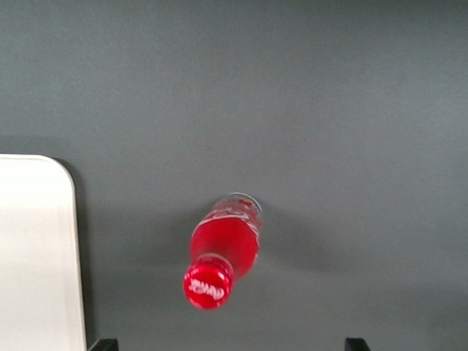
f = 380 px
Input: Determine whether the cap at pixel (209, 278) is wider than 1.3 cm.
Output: yes
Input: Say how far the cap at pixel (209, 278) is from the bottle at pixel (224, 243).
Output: 3.9 cm
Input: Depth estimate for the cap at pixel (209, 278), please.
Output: 22.8 cm
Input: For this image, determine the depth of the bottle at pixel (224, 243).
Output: 26.2 cm
